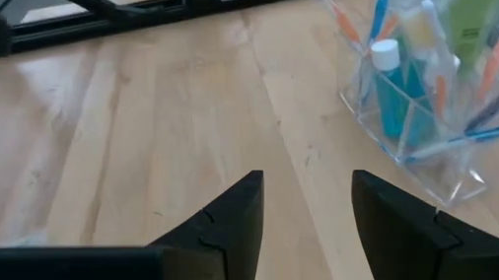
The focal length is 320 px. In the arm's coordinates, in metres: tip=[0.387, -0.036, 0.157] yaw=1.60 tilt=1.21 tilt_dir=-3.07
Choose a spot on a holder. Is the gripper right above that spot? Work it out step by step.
Holder: at (423, 116)
Going straight down, the gripper lands: below the image
Error right in the image: about 0.098 m
Error up in the image: about 0.129 m
Image right, in the arm's axes = (cos(yaw), sin(yaw)) = (cos(1.60), sin(1.60)) = (-0.029, 1.000)
Image up, in the arm's axes = (-sin(yaw), cos(yaw)) = (-1.000, -0.029)
Move = error right * image right + error up * image up = 0.098 * (-0.029, 1.000) + 0.129 * (-1.000, -0.029) = (-0.132, 0.094) m
Goal = tip + move = (0.387, -0.036) + (-0.132, 0.094) = (0.255, 0.058) m
Length of the move = sqrt((-0.132)^2 + 0.094^2) = 0.162 m
Lined up (within 0.02 m)? 0.162 >= 0.02, so no
